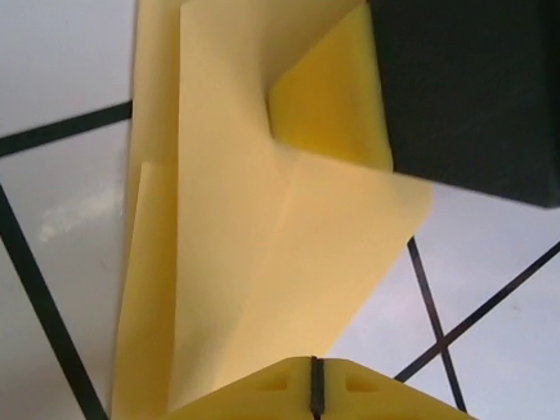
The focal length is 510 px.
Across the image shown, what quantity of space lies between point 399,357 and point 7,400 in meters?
0.105

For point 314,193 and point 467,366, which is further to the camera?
point 467,366

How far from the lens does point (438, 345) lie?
0.542 ft

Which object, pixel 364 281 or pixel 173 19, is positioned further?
pixel 364 281

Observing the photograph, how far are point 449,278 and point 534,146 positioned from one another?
0.084m

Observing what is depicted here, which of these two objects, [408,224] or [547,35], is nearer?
[547,35]

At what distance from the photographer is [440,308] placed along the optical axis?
0.166 metres

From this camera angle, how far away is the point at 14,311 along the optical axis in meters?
0.104

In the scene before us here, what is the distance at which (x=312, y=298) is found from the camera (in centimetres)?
14.0

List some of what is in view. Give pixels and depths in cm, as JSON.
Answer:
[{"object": "paper", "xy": [249, 209], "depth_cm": 13.0}]

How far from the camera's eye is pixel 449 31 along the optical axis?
96mm

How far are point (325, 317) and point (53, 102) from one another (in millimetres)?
86

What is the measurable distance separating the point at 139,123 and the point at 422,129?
6.3 centimetres

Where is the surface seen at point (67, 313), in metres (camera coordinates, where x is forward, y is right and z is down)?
(0.109, -0.044, 0.022)

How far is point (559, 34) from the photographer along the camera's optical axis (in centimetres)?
9.5

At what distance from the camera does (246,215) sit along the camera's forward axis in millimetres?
130

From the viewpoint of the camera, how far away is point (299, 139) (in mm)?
123

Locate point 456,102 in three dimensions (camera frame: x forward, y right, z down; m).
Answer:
(0.097, 0.035, -0.021)
